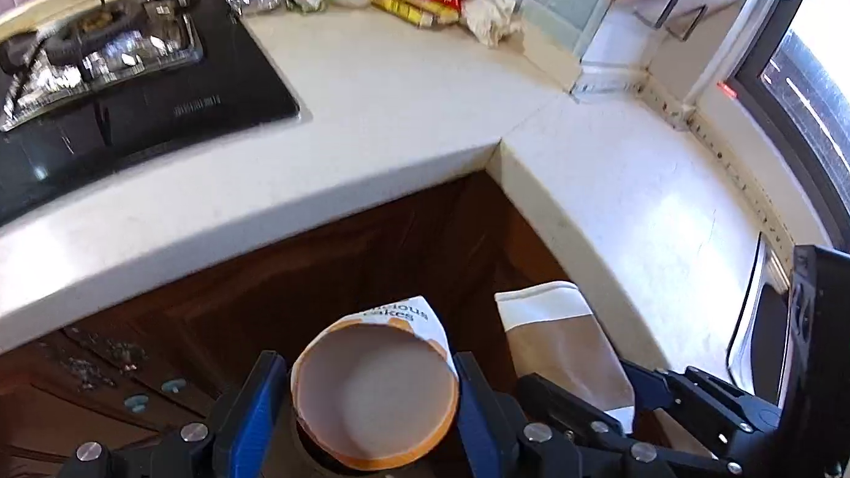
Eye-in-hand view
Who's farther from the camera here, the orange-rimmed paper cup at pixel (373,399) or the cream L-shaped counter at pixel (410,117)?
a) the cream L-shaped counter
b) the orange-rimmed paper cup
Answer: a
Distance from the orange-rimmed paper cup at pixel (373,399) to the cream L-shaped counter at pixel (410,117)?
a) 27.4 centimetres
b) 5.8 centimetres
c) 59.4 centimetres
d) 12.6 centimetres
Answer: a
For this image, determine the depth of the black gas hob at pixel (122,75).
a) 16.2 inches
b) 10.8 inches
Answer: b
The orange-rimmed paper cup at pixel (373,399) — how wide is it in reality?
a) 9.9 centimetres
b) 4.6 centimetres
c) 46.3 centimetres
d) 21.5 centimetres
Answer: b
